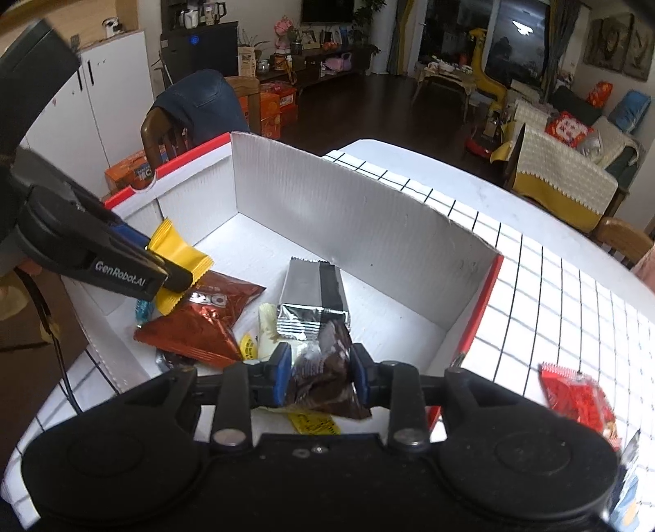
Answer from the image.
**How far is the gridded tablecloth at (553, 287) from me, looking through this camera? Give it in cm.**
about 31.2 cm

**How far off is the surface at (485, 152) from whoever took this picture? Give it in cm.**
about 199.3 cm

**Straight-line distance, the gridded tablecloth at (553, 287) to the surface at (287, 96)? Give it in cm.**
about 228.0 cm

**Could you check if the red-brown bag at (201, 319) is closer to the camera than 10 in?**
yes

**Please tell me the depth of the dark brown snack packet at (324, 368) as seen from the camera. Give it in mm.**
about 133 mm

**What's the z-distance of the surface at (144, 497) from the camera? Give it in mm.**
about 35 mm

